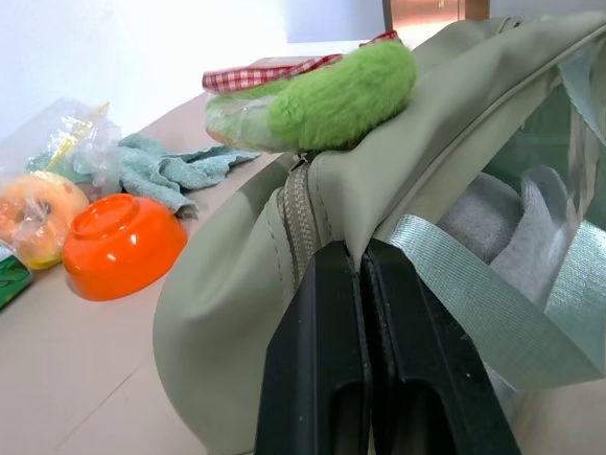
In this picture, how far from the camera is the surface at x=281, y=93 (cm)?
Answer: 11.4 cm.
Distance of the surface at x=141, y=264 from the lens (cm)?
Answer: 33.9 cm.
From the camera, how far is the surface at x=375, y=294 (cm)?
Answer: 7.2 cm.
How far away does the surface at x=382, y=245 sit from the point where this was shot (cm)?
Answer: 8.9 cm.
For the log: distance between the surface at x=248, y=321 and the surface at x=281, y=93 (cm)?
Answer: 6.3 cm.
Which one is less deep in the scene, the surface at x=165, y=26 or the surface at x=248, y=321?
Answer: The surface at x=248, y=321.
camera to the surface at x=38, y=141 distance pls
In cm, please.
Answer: 39.2 cm.
